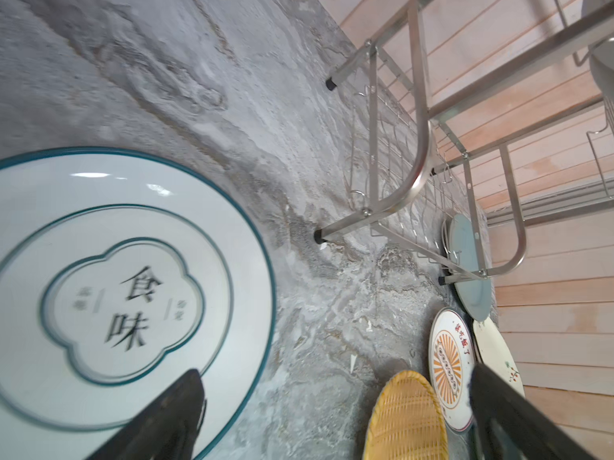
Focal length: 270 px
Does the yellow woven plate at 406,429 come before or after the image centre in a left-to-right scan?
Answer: After
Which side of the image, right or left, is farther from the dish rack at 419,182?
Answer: Left
